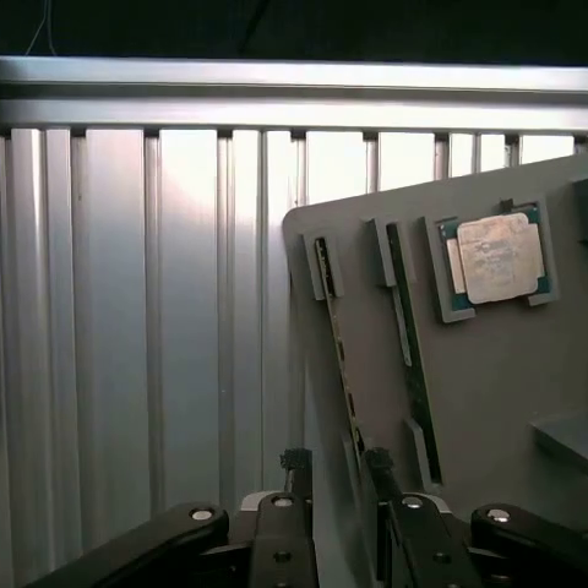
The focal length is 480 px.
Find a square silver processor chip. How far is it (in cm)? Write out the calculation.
Position in the image: (496, 263)
Opposite edges: (451, 266), (540, 251)
Apparent span = √((540 - 451)² + (266 - 251)²) = 90 px
Physical span ≈ 4.8 cm
Depth = focal length × physical span / apparent span = 480 × 4.8 / 90 = 25.6 cm
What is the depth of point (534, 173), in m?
0.264
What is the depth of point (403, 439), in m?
0.266
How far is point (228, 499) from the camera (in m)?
0.274
